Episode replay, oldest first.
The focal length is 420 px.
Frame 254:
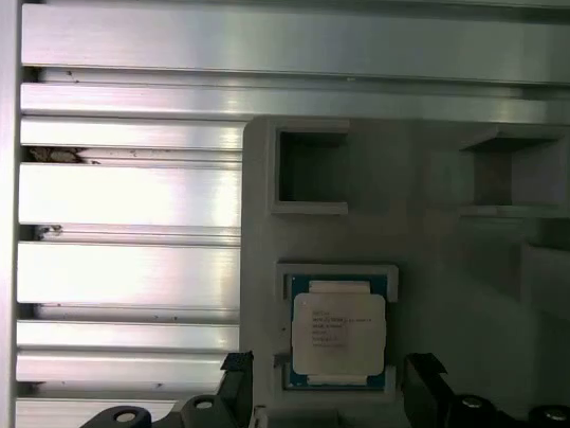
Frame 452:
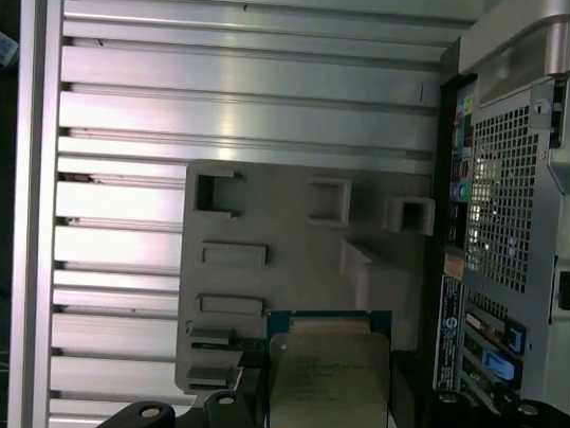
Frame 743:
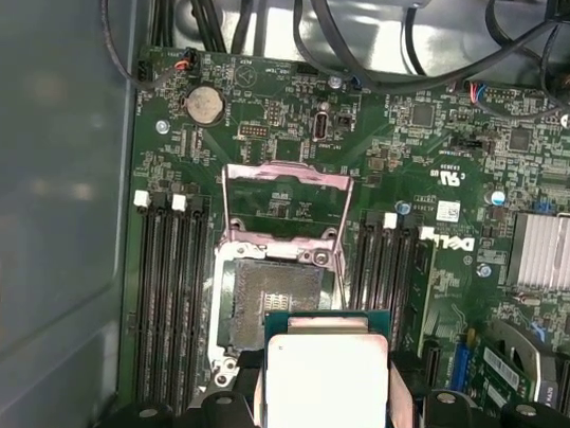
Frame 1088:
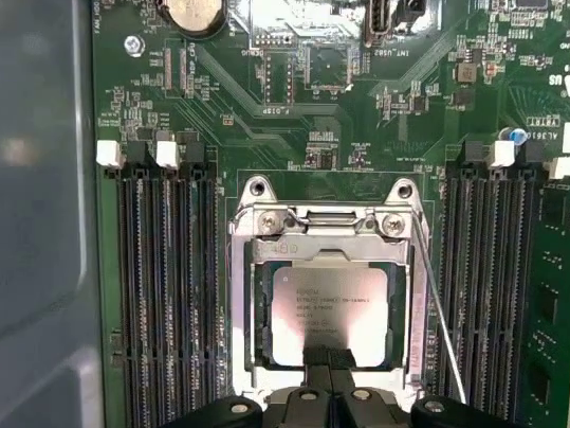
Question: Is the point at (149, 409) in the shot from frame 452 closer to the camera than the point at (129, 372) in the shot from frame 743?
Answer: yes

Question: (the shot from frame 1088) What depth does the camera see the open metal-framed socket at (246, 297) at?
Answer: roughly 16.6 cm

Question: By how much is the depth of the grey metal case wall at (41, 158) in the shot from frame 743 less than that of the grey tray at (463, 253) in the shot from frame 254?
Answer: 4.2 cm

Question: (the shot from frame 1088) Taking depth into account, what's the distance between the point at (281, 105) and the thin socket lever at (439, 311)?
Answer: roughly 10.1 cm

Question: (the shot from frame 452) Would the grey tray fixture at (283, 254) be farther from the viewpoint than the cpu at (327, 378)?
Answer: yes

